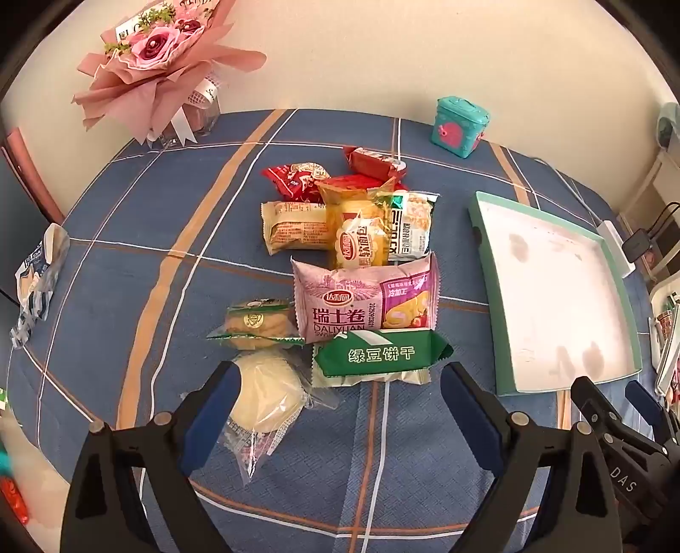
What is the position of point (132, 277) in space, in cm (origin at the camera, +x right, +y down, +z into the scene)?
(-24.1, -1.8, 23.5)

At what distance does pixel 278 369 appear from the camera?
166mm

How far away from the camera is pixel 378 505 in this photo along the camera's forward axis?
0.484ft

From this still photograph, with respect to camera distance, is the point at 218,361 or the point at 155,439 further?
the point at 218,361

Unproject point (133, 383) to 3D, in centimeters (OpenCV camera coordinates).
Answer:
(-19.6, 8.7, 18.1)

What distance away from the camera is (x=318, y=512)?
0.470ft

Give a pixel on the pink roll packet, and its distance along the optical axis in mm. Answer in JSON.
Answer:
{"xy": [366, 298], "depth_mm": 163}

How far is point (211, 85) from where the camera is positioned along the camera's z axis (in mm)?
271

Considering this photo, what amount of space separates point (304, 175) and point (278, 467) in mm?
267

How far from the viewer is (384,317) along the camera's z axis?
17.1 centimetres

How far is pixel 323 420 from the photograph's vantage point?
0.18 metres

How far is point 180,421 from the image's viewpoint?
64 mm

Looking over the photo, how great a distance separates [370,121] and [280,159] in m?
0.20

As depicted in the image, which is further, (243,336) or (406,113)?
(406,113)

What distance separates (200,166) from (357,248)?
313 millimetres

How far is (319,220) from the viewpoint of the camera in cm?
22.9

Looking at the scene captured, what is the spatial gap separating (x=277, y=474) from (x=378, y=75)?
57.4 cm

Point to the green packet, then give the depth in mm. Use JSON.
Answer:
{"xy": [381, 353], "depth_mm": 150}

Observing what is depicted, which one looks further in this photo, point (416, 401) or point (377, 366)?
point (416, 401)

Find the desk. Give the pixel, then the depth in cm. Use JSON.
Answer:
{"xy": [128, 255], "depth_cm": 25.0}
